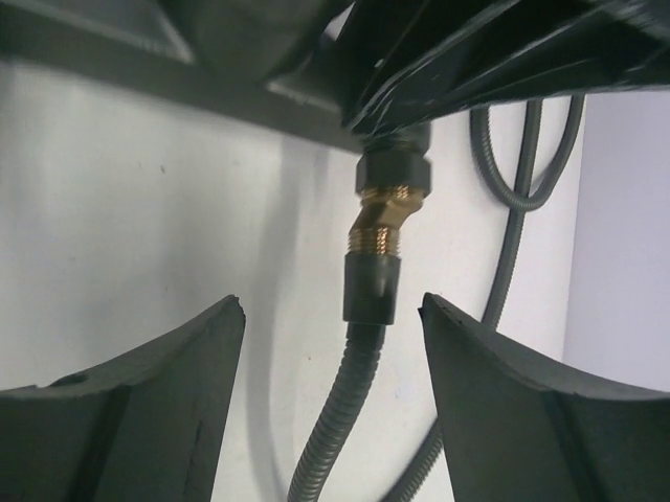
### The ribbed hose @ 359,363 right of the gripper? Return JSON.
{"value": true}

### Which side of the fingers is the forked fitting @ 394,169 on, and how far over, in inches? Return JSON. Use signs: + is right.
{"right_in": 0.9}

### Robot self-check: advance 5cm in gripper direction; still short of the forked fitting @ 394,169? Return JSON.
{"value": false}

